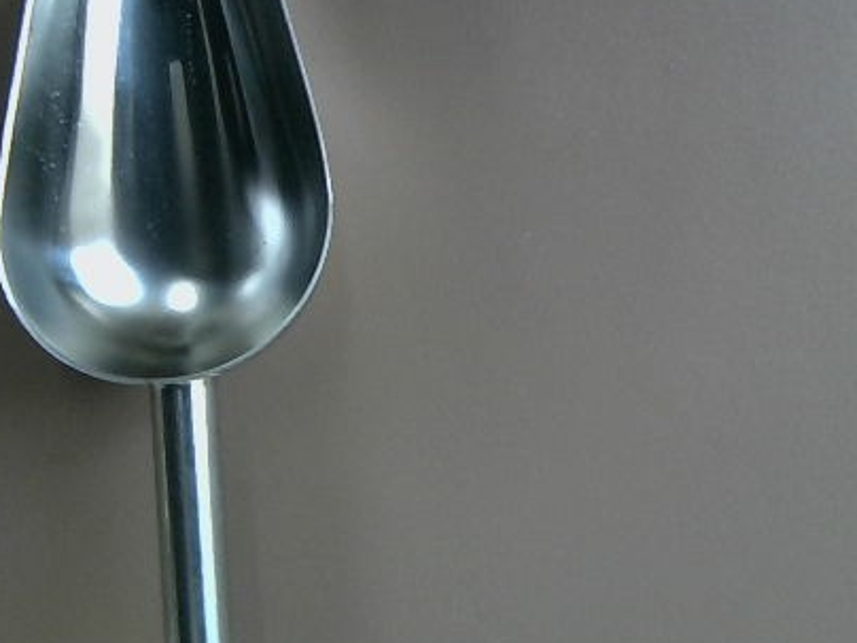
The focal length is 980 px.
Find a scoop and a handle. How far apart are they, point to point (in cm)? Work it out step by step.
Scoop: at (155, 206), depth ≈ 29.2 cm
Handle: at (191, 552), depth ≈ 29.3 cm
Difference in the image plane ≈ 10.4 cm
Depth difference = 29.3 - 29.2 = 0.1 cm
Straight-line distance = √(difference in the image plane² + depth difference²) = √(10.4² + 0.1²) = 10.4 cm
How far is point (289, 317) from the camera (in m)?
0.29
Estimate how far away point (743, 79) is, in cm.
31.9
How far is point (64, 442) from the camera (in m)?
0.32
